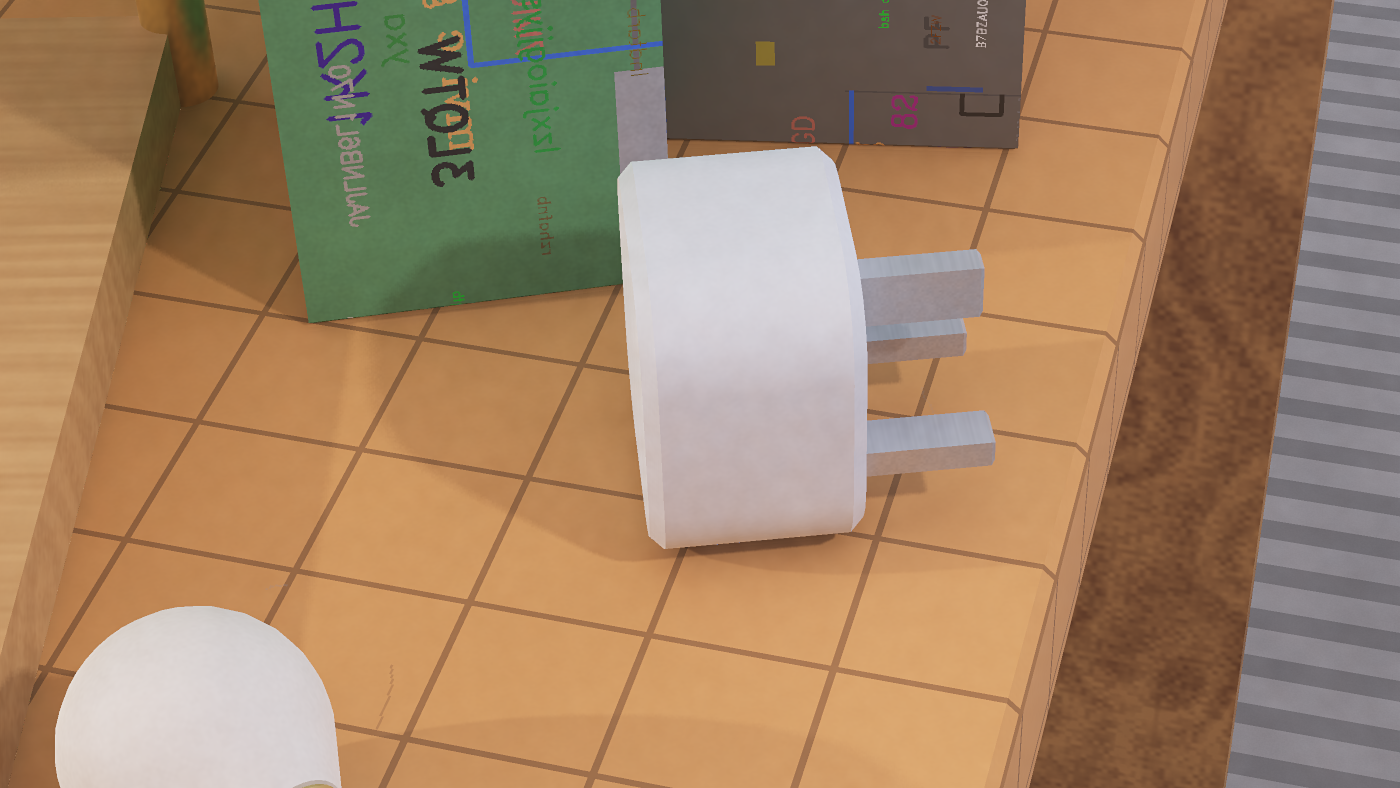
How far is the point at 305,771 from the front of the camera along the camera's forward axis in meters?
0.32

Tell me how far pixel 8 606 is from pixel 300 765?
0.05m

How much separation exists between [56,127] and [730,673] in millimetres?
142

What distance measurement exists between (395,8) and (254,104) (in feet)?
0.27

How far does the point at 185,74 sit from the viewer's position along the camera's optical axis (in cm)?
45.1

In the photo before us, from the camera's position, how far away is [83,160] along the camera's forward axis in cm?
42.1

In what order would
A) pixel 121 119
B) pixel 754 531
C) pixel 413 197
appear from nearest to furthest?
pixel 754 531
pixel 413 197
pixel 121 119

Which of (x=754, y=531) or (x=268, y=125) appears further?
(x=268, y=125)

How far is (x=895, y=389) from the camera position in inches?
15.72

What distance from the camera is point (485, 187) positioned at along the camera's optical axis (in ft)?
1.32

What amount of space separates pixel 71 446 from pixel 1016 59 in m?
0.15

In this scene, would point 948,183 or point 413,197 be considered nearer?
point 413,197

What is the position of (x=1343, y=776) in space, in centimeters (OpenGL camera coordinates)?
(32.1, -19.1, -143.0)

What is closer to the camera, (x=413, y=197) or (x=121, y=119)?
(x=413, y=197)

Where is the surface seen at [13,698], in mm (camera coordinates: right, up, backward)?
(-84, -37, -352)

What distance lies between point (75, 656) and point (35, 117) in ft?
0.33

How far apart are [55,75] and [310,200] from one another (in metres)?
0.06

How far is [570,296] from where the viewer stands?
41.7cm

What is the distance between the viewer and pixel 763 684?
1.175 ft

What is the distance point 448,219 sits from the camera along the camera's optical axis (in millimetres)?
405

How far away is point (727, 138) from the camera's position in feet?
1.45

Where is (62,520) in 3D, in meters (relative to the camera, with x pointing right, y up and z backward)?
(-0.084, -0.017, -0.377)

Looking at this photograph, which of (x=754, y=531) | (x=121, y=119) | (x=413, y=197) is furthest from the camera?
(x=121, y=119)
